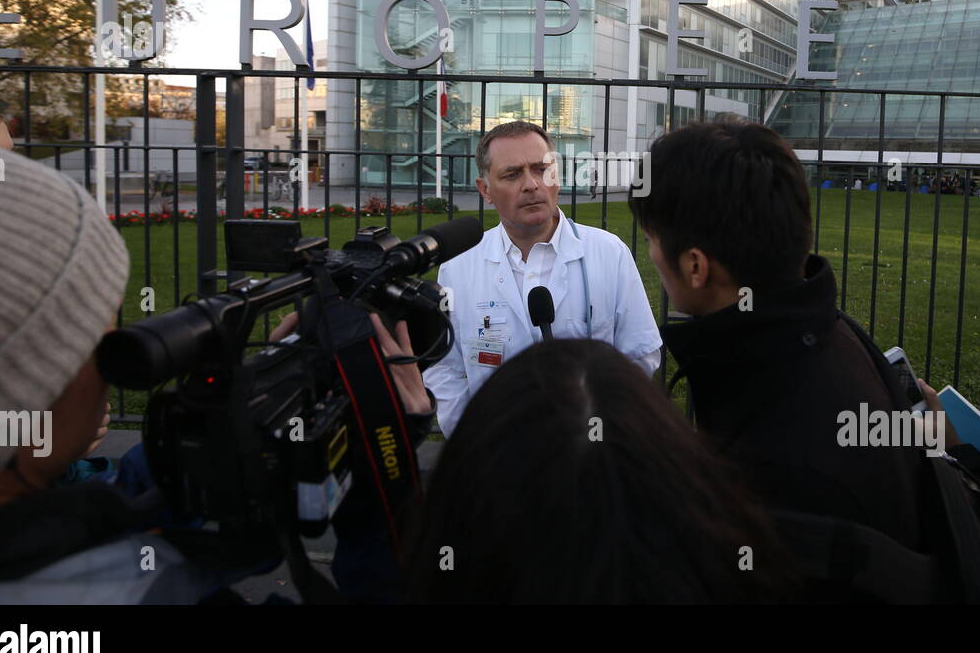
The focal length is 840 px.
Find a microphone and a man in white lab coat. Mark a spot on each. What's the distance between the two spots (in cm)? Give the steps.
Microphone: at (433, 246), depth ≈ 106.5 cm
Man in white lab coat: at (526, 266), depth ≈ 184.6 cm
Difference in the image plane ≈ 8.8 cm
Depth difference = 184.6 - 106.5 = 78.1 cm
Straight-line distance = √(difference in the image plane² + depth difference²) = √(8.8² + 78.1²) = 78.6 cm
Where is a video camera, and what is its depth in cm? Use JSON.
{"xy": [286, 388], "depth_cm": 78.0}
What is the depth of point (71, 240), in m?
0.664
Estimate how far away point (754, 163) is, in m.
0.994
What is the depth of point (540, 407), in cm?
63.3
